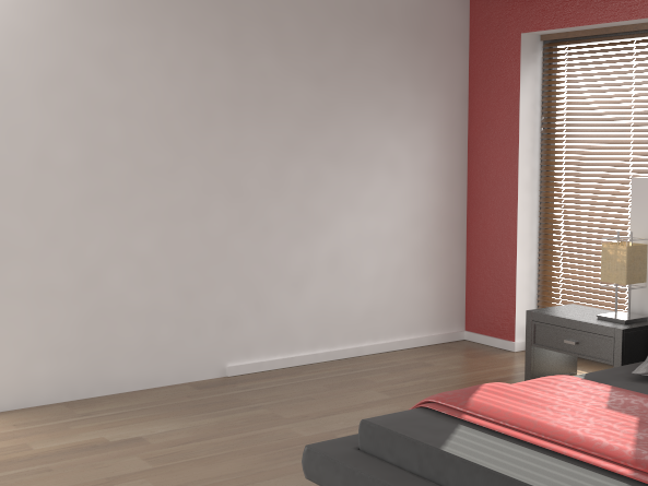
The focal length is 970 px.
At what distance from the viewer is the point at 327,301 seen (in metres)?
6.17

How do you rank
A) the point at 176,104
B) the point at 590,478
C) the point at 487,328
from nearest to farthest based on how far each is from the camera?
the point at 590,478
the point at 176,104
the point at 487,328

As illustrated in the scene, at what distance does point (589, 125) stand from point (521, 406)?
9.15ft

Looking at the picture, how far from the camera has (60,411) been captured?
16.7 feet

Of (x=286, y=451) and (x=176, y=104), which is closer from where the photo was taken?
(x=286, y=451)

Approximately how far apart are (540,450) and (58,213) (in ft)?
9.61

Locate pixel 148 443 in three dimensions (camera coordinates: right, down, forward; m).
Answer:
(-0.81, 0.93, 4.53)

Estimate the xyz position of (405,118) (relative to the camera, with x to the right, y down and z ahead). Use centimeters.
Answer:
(54, -83, 640)

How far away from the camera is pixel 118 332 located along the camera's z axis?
5412 mm

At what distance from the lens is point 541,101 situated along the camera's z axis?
6.33m

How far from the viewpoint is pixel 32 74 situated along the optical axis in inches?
198

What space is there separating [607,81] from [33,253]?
355 centimetres

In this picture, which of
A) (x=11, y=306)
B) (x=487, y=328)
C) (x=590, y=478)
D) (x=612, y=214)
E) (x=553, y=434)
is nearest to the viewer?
(x=590, y=478)

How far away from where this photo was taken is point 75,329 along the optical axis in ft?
17.3

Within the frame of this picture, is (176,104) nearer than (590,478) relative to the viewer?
No

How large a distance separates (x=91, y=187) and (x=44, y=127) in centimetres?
40

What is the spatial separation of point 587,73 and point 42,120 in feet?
10.8

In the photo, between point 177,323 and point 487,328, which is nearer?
point 177,323

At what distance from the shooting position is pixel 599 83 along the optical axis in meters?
5.96

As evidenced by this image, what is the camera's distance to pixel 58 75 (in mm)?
5102

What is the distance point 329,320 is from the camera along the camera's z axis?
20.3 feet

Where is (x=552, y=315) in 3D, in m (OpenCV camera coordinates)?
(1.29, 0.41, 5.43)

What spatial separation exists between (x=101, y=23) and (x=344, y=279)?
2.18m
